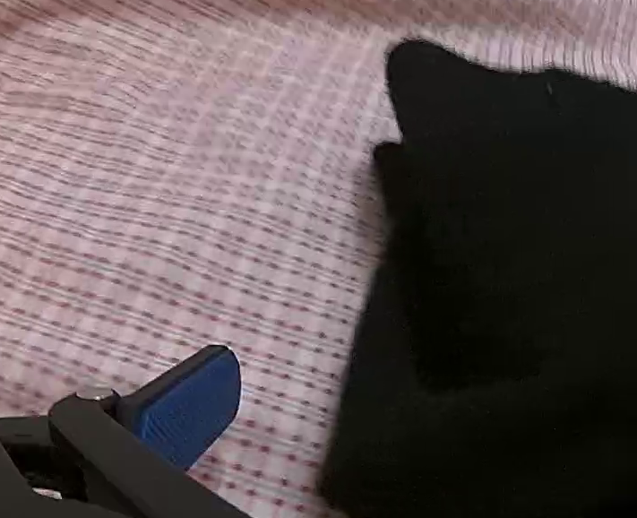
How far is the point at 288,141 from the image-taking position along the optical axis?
268 millimetres

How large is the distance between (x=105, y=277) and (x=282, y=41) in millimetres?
154

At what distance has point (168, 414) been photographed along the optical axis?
0.120 meters

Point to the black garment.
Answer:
[598, 263]

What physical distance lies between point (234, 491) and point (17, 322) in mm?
83

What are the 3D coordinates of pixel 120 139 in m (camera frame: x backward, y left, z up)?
(-0.252, 0.078, 0.045)

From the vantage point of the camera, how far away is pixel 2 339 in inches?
7.40

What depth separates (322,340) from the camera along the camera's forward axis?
0.210 meters

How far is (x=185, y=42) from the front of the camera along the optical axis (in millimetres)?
296

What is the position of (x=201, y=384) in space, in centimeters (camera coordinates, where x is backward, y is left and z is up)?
(-13.2, 2.4, -2.5)

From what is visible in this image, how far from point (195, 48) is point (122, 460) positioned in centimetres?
24.3

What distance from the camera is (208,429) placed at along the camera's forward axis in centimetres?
13.7

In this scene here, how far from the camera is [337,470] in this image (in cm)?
16.5

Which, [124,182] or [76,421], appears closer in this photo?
[76,421]

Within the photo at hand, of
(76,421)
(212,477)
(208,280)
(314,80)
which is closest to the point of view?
(76,421)

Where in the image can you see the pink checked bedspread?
(52,136)

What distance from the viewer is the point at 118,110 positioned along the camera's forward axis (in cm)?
26.3

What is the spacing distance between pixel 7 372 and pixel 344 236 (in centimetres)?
12.5

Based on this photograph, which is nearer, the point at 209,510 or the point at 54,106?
the point at 209,510
